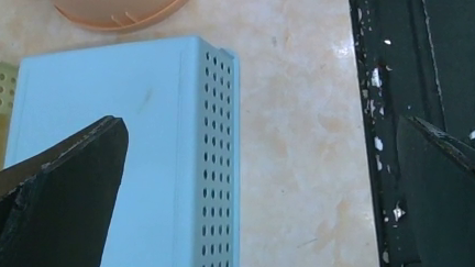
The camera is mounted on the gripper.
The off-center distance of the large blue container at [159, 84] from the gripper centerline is 8 cm left.
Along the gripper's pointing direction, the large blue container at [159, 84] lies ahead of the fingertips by 17 cm.
